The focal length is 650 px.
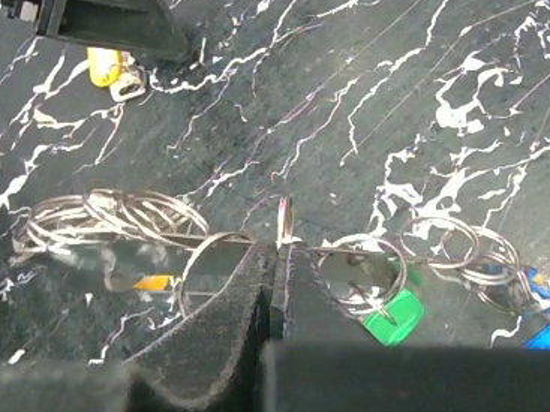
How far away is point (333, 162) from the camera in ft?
1.122

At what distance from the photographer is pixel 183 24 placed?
1.323 feet

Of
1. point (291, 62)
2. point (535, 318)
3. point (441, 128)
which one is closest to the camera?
point (535, 318)

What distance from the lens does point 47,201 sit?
41.1cm

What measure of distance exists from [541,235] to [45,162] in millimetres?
299

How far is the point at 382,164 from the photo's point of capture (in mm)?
331

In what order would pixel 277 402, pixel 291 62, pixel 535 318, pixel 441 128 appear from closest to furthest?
pixel 277 402 < pixel 535 318 < pixel 441 128 < pixel 291 62

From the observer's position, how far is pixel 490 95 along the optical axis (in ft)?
1.039

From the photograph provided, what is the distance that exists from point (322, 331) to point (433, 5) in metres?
0.291

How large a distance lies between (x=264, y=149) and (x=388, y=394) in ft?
1.081

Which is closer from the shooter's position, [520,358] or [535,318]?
[520,358]

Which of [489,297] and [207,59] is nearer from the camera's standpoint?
[489,297]

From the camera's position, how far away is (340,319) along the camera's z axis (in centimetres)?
9.6

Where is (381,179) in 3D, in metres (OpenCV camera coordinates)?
(0.055, -0.014, 0.329)

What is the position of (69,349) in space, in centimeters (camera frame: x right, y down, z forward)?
(-11.6, 8.1, 37.9)

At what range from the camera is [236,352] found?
0.083m

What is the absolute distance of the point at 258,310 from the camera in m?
0.101

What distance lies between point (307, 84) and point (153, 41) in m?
0.089

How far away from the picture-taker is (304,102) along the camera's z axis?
357 millimetres

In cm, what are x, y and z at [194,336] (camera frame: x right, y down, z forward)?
(-1.1, 1.8, 9.0)

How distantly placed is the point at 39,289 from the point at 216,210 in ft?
0.402

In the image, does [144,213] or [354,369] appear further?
[144,213]

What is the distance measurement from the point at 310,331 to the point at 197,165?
0.292 meters
